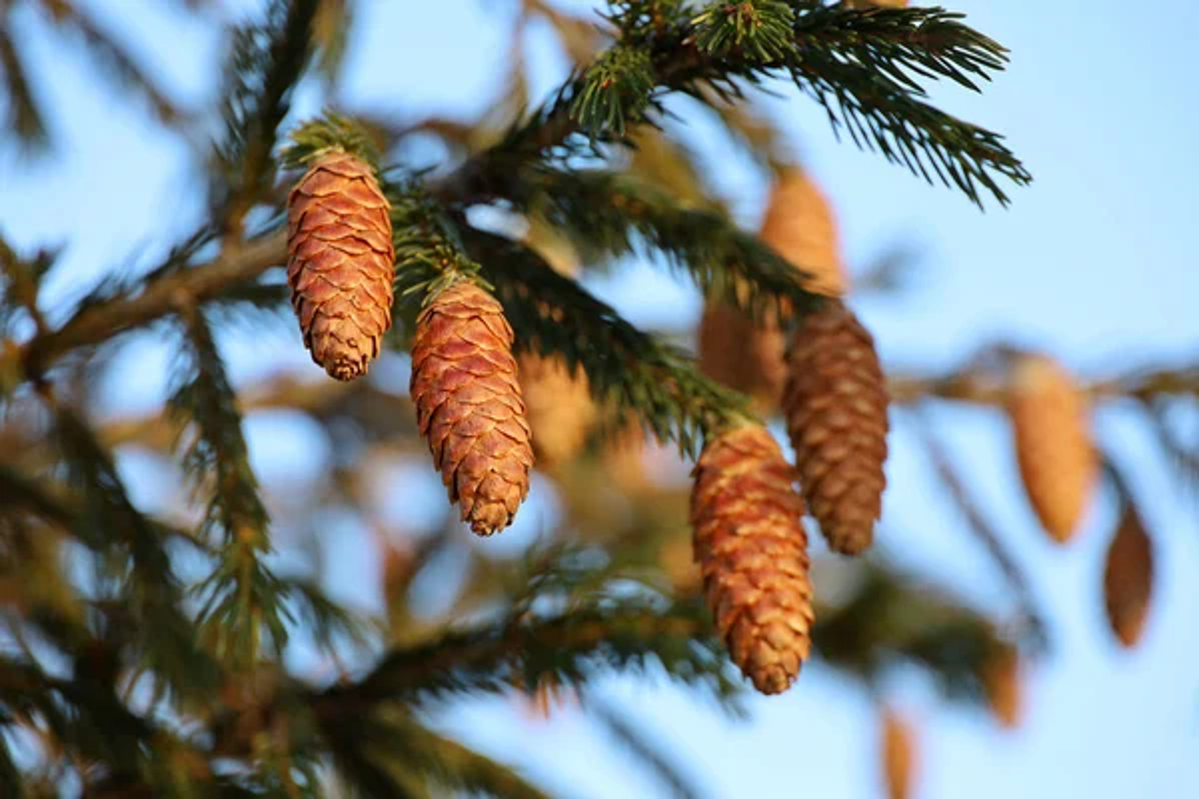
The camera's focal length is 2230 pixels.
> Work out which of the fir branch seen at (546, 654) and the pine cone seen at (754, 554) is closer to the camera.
the pine cone
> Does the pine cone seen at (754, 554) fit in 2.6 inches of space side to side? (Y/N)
Y
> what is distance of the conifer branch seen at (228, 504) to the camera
34.2 inches
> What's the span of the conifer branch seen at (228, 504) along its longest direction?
5.5 inches
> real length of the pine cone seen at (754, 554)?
3.9 inches
